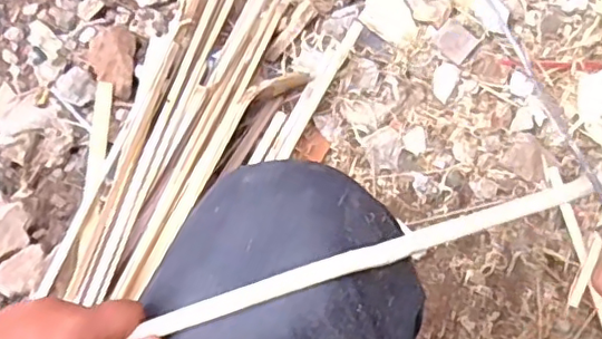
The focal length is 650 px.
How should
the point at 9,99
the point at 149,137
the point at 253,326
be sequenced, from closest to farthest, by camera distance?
the point at 253,326
the point at 149,137
the point at 9,99

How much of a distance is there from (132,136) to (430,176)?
38.5 cm

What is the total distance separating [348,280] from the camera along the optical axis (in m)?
0.416

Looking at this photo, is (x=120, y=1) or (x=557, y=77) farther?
(x=120, y=1)

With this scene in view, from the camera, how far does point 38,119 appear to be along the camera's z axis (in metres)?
0.911

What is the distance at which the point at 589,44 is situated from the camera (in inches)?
33.73

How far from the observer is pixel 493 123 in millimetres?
849

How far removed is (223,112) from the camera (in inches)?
33.41

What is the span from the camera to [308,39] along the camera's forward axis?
0.899 meters

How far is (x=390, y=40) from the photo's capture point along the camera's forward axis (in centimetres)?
88.0

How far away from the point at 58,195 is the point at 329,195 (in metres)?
0.587

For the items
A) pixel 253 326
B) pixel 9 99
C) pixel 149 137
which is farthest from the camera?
pixel 9 99

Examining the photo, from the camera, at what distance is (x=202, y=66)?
885 millimetres

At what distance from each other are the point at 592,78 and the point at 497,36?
0.140 metres

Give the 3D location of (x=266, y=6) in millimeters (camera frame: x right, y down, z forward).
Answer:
(-47, -231, 913)

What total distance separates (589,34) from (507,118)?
6.95 inches

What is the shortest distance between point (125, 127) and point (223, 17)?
20.5cm

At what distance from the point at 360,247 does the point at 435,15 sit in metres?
0.557

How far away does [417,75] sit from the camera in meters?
0.881

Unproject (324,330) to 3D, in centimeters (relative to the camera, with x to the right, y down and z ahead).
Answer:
(1.6, 9.7, 40.2)

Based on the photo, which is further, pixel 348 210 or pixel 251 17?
pixel 251 17

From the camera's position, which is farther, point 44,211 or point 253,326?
point 44,211

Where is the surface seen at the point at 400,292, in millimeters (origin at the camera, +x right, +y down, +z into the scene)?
(68, 83, 439)
